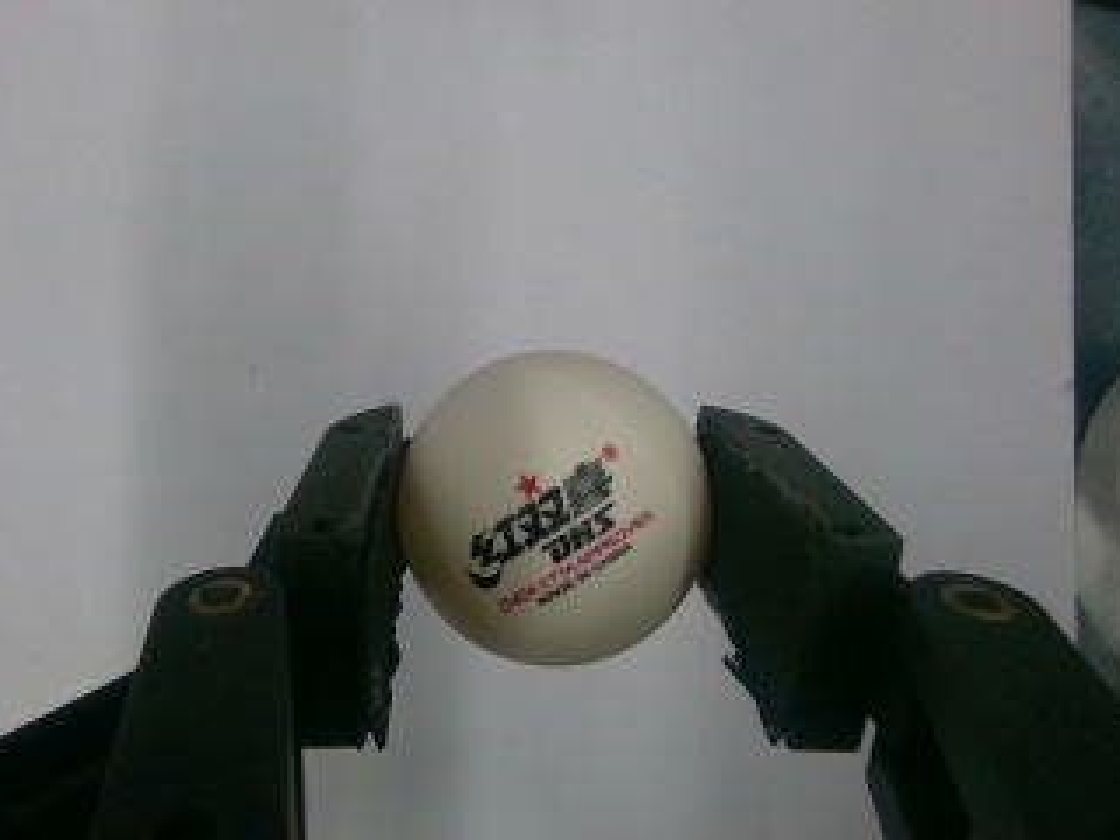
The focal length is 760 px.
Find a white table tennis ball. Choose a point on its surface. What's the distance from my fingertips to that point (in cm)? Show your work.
Where the fingertips would meet: at (552, 463), depth ≈ 11.2 cm
White table tennis ball: at (551, 470), depth ≈ 8.3 cm
Forward = object depth − fingertip depth = 8.3 − 11.2 = -2.9 cm
Right of the fingertips ≈ -0.3 cm
Down from the fingertips ≈ -0.1 cm
Total distance = √(forward² + right² + down²) = √((-2.9)² + (-0.3)² + (-0.1)²) = 2.9 cm
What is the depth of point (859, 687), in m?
0.073
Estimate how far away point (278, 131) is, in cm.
25.5
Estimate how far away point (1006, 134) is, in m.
0.229
